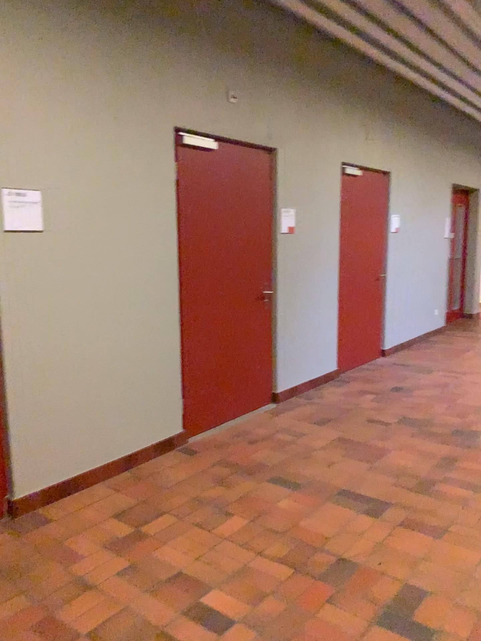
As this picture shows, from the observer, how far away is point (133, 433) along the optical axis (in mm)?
3463

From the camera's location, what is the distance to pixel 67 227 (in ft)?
9.68

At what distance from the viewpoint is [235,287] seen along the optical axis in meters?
4.28

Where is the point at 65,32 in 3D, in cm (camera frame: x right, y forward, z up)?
(-93, 284, 150)

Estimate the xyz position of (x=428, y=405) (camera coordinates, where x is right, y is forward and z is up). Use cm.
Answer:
(161, 453, -79)

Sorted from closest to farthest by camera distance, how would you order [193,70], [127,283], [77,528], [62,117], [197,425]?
1. [77,528]
2. [62,117]
3. [127,283]
4. [193,70]
5. [197,425]

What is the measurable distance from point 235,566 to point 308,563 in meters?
0.32

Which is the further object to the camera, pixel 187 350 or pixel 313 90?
pixel 313 90

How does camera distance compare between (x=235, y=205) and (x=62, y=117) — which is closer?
(x=62, y=117)

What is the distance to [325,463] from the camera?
3.43 metres

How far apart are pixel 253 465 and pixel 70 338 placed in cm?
140

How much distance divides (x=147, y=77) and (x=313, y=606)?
302cm

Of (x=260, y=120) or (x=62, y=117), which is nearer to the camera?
(x=62, y=117)

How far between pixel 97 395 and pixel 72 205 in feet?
3.70

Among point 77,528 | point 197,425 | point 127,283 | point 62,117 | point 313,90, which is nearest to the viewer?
point 77,528

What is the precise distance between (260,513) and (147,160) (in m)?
2.22

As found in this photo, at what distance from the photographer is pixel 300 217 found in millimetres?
4859

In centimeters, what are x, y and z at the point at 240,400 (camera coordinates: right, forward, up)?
(1, 443, -73)

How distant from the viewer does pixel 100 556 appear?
244cm

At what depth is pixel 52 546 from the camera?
2518mm

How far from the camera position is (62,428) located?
119 inches

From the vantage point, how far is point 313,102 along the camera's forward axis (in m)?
4.84

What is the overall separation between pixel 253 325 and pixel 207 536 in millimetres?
2172
